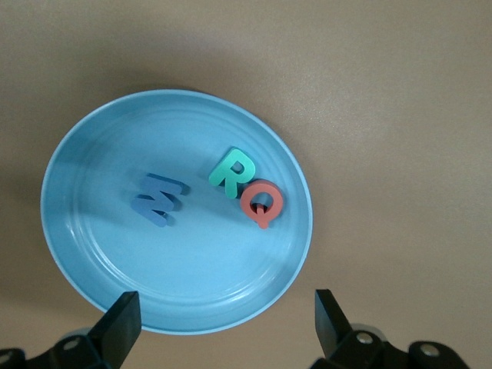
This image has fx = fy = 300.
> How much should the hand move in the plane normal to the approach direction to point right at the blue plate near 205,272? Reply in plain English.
To center the blue plate near 205,272 on the tool axis, the gripper moves 2.4 cm left and 2.5 cm down.
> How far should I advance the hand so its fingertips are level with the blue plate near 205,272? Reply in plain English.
In the pointing direction, the distance still to close between the jaws and the blue plate near 205,272 is 8.8 cm.
